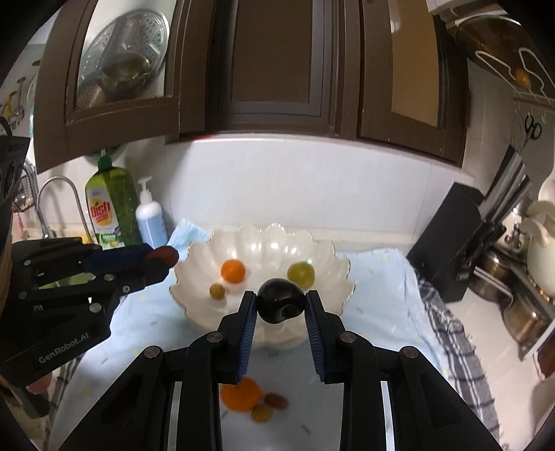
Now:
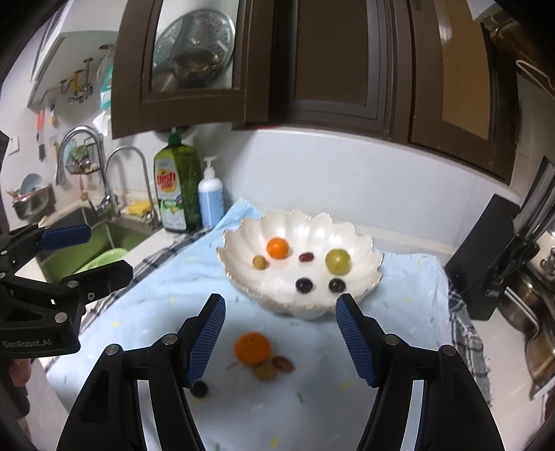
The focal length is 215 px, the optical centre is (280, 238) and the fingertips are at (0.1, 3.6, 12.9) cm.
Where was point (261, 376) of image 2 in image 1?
[258, 418]
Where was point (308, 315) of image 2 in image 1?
[284, 341]
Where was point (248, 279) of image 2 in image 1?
[210, 312]
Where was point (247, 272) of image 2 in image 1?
[207, 305]
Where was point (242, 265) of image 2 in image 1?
[200, 298]
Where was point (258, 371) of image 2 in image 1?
[253, 414]
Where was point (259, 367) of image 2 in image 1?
[254, 410]
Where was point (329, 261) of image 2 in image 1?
[292, 276]
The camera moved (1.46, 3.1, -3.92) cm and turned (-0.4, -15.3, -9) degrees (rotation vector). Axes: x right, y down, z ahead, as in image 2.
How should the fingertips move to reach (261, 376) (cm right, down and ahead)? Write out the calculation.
Match in image 1: (258, 418)
Lens distortion: too large to triangulate
Depth ≈ 21.4 cm
Right of the camera ≈ -2.2 cm
Down from the camera ≈ 16.2 cm
From the fingertips = (right, down, depth) - fingertips = (-2.2, 16.2, 21.4) - (0.1, 3.6, 12.9) = (-2.3, 12.6, 8.5) cm
Would the fingertips close on that exact spot? no
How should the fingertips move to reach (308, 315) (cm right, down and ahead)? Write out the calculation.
Match in image 1: (284, 341)
Lens distortion: too large to triangulate
Depth ≈ 26.6 cm
Right of the camera ≈ 3.7 cm
Down from the camera ≈ 10.0 cm
From the fingertips = (right, down, depth) - fingertips = (3.7, 10.0, 26.6) - (0.1, 3.6, 12.9) = (3.6, 6.4, 13.7) cm
Would the fingertips close on that exact spot? no
